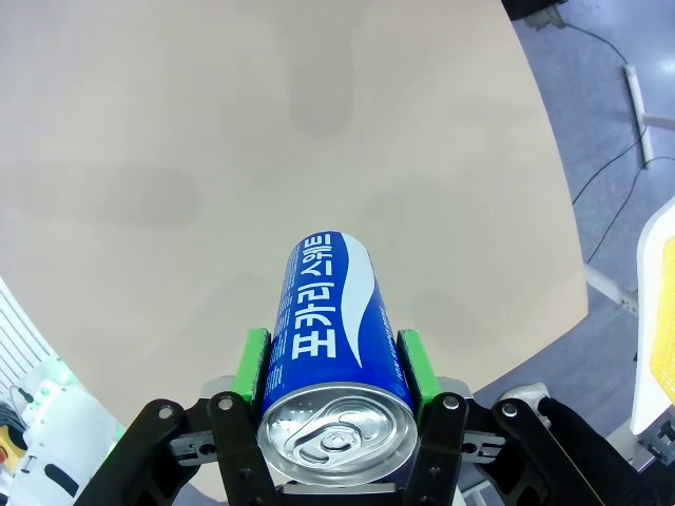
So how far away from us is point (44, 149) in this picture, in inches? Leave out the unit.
10.7
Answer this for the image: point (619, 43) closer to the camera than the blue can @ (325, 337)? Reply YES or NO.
NO.
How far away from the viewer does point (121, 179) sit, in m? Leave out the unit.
0.297
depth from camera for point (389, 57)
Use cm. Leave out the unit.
29.8
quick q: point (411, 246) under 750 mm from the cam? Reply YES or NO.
YES.
